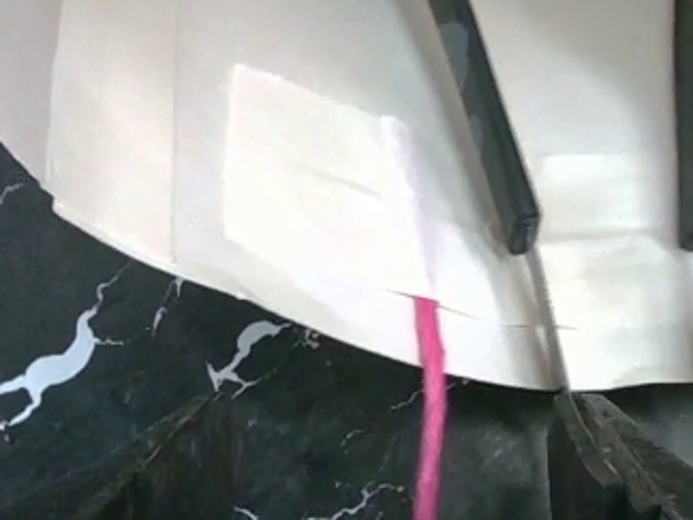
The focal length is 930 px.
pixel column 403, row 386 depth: 199 mm
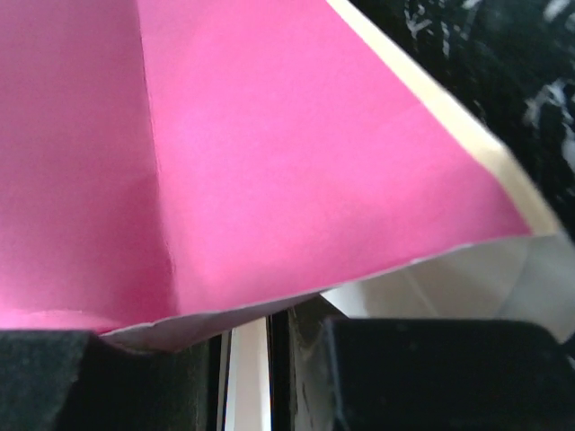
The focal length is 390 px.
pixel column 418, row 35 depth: 112 mm
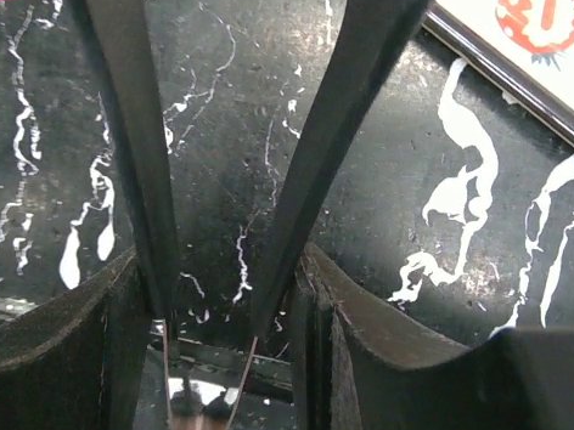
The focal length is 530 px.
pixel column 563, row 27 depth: 187 mm
